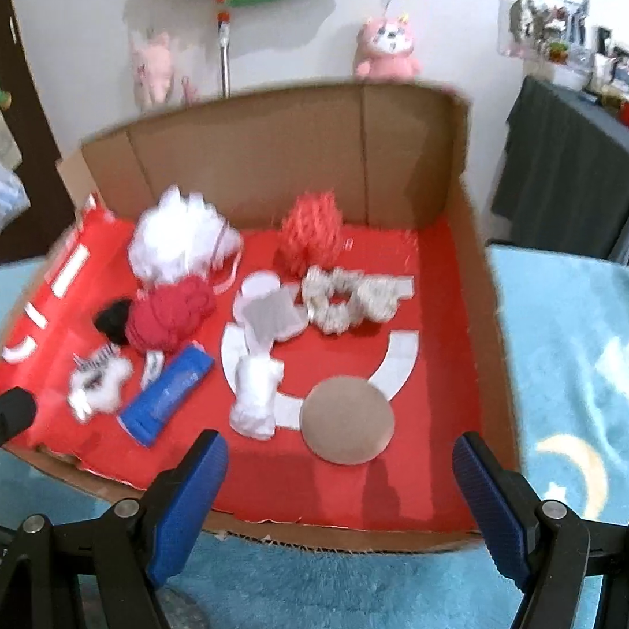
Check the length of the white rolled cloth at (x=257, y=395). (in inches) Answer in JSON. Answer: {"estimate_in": 2.0}
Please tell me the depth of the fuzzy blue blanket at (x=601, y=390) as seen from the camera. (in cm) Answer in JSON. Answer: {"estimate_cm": 20.5}
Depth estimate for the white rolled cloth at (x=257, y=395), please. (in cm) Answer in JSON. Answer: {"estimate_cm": 19.9}
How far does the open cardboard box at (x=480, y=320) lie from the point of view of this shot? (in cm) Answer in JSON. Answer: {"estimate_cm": 18.4}
